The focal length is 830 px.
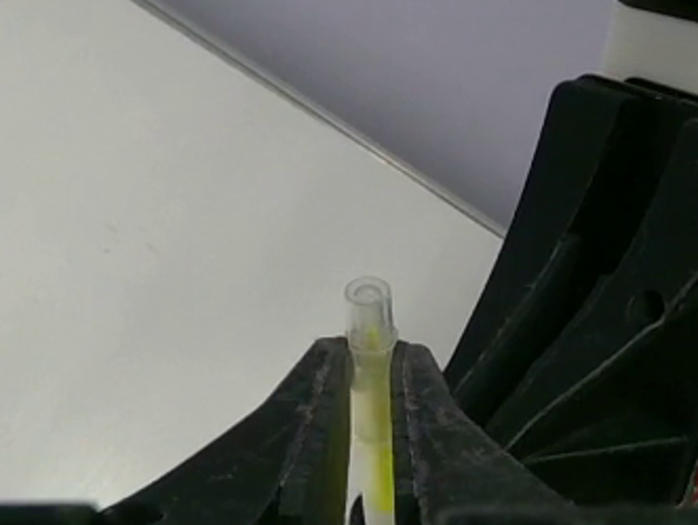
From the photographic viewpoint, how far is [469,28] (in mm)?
661

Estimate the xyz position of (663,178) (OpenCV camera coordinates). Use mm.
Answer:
(72, -19, 185)

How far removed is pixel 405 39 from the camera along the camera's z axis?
0.690 m

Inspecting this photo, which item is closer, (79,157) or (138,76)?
(79,157)

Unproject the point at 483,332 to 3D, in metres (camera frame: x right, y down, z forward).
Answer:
(0.033, 0.017, 0.199)

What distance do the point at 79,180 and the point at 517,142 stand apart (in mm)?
357

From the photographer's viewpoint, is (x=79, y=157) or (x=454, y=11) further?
(x=454, y=11)

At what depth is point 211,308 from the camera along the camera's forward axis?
558 mm

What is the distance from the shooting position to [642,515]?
1.32 inches

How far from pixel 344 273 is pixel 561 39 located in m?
0.249

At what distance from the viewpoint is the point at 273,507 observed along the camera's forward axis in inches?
3.01

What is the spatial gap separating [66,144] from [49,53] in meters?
0.092

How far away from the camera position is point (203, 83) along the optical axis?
685mm

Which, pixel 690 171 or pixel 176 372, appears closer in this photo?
pixel 690 171

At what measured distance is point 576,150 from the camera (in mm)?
201

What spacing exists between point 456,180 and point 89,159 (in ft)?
1.060

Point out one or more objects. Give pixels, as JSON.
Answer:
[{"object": "clear pen cap", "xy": [365, 308]}]

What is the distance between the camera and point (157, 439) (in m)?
0.489
